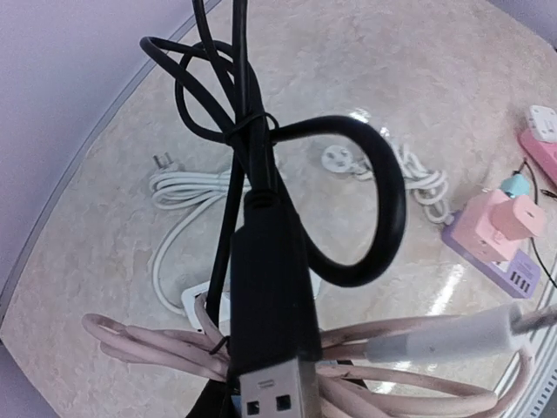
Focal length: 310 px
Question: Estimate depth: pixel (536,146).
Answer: 34.1 centimeters

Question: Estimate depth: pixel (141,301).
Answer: 36.7 centimeters

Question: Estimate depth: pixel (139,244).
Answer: 38.3 centimeters

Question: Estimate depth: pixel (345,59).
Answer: 41.7 centimeters

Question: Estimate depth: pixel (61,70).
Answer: 32.7 centimeters

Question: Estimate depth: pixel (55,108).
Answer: 35.4 centimeters

